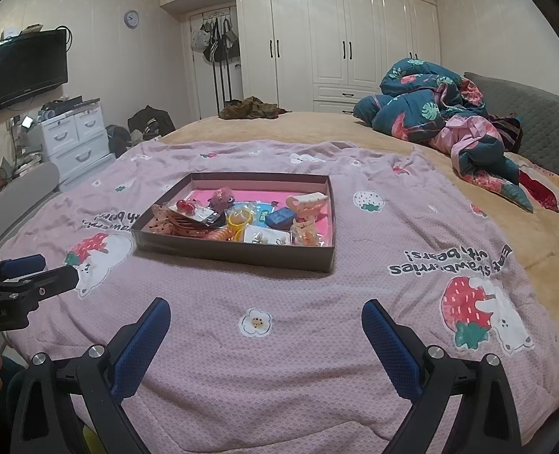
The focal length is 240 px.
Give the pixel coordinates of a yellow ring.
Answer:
[238, 218]

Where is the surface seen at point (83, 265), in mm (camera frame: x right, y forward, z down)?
(-319, 285, 60)

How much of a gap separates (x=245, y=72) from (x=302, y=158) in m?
2.354

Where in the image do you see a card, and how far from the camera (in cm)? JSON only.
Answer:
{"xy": [186, 206], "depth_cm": 35.7}

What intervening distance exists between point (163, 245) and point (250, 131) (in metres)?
0.849

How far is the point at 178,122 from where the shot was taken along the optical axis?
2.865 meters

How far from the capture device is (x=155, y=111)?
2040 mm

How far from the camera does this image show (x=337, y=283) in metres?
0.271

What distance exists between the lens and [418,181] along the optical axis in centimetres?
51.3

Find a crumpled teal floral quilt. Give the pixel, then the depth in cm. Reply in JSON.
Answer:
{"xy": [430, 102], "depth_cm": 83.8}

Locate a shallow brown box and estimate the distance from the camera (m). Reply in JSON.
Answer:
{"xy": [229, 256], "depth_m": 0.305}

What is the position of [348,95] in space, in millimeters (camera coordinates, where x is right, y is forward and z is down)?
(798, 2317, -1488)

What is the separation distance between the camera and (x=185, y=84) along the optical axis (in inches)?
111.56

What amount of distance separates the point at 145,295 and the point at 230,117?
1.431 m

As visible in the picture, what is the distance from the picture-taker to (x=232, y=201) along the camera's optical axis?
42.3cm

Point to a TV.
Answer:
[22, 70]

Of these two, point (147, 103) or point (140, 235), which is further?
point (147, 103)

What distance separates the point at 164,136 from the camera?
1123 millimetres

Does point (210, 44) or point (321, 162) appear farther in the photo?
point (210, 44)

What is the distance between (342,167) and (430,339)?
47.9 cm

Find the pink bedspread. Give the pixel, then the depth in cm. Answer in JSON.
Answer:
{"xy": [345, 291], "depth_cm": 26.1}

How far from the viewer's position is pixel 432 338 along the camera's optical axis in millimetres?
190

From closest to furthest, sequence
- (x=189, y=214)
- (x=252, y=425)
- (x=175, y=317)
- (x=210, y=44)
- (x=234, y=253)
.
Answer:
(x=252, y=425)
(x=175, y=317)
(x=234, y=253)
(x=189, y=214)
(x=210, y=44)
